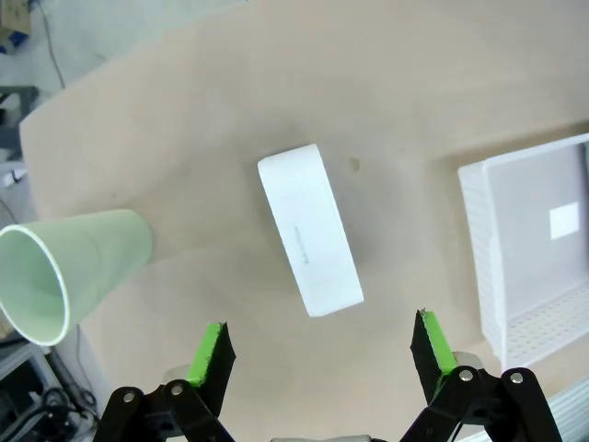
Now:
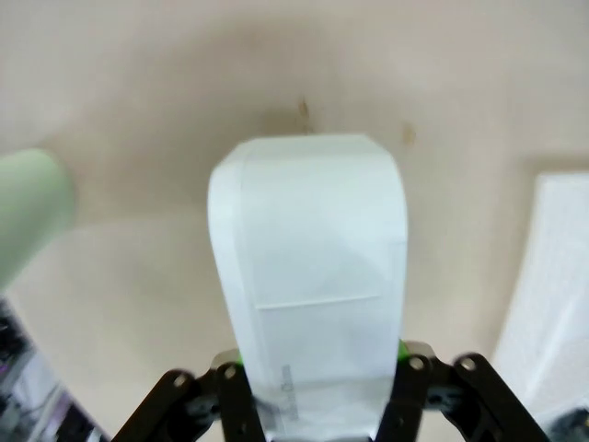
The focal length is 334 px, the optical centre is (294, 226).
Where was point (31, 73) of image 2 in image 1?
[114, 158]
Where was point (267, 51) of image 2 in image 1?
[264, 132]
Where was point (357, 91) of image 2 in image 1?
[319, 145]
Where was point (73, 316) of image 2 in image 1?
[145, 336]
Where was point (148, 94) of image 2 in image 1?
[199, 166]
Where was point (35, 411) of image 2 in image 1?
out of view
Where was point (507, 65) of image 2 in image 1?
[408, 105]
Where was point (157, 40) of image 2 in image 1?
[201, 134]
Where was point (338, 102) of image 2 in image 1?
hidden
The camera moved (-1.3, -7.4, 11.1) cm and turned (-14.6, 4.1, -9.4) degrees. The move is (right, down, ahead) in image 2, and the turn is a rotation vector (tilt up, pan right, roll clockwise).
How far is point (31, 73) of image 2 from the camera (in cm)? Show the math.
Same point in image 1: (114, 158)
Lens distortion: too large to triangulate
Depth by eye: about 15.7 cm
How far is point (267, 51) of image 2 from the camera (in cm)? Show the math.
Same point in image 1: (264, 132)
Lens distortion: too large to triangulate
Depth by eye: about 15.7 cm
